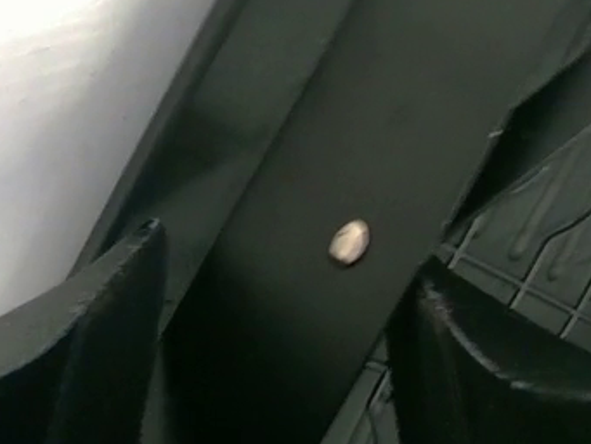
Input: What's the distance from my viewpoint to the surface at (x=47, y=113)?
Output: Roughly 16.7 centimeters.
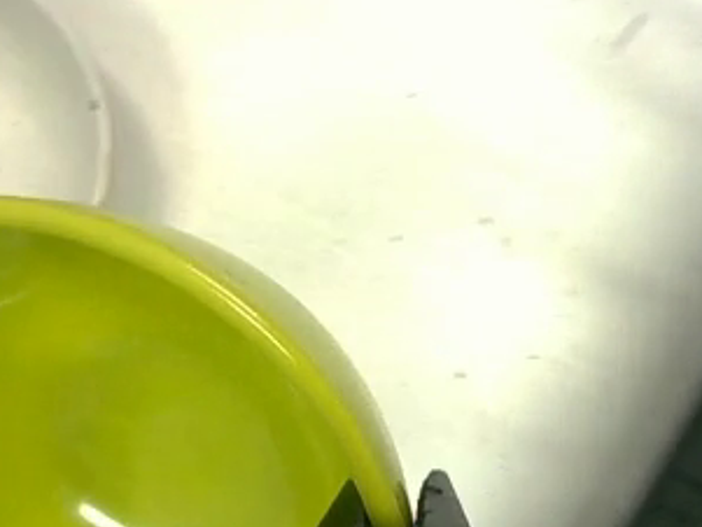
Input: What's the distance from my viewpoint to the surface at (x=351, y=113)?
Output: Roughly 34.7 centimeters.
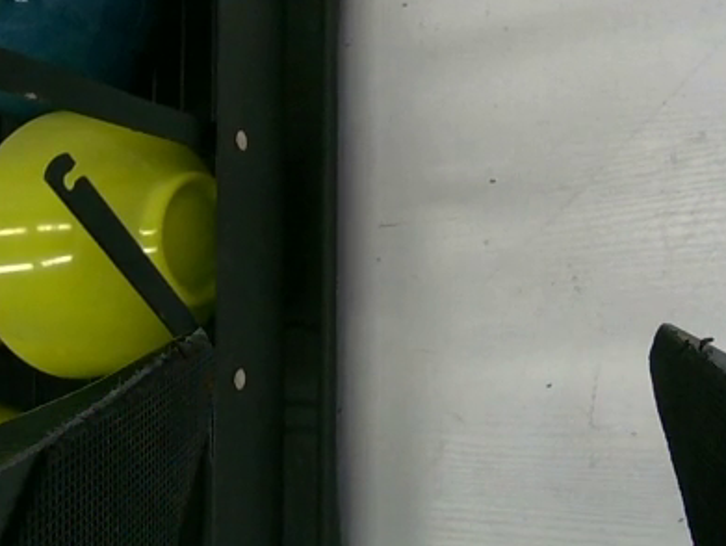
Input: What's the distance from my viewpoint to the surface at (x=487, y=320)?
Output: Roughly 33.7 centimeters.
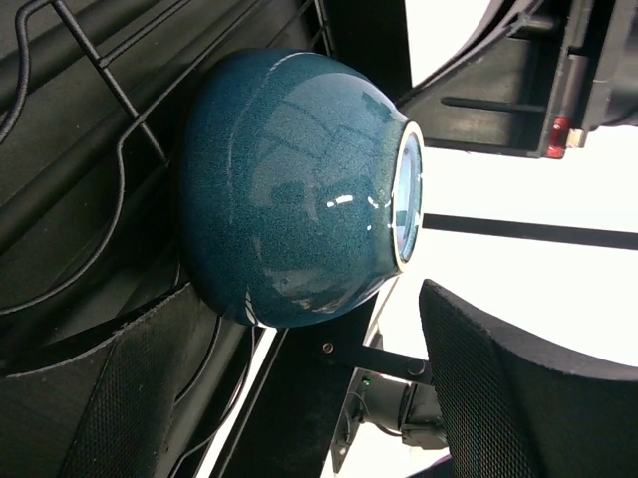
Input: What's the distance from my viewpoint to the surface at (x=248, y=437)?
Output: Roughly 20.4 centimeters.
